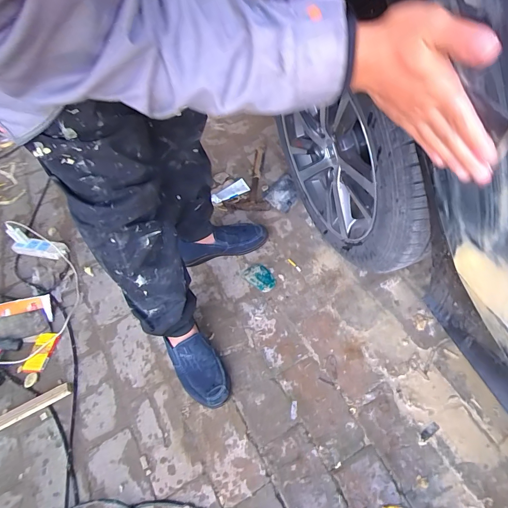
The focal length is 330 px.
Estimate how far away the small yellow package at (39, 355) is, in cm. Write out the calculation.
Edges: (49, 332), (29, 373)
True span ≈ 12.3 cm
Span in the image = √((49 - 29)² + (373 - 332)²) = 46 px
Depth = focal length · true span / span in the image = 330 · 12.3 / 46 = 88.2 cm
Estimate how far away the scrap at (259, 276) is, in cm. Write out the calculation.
Edges: (247, 267), (274, 287)
True span ≈ 9.9 cm
Span in the image = √((274 - 247)² + (287 - 267)²) = 34 px
Depth = focal length · true span / span in the image = 330 · 9.9 / 34 = 96.1 cm
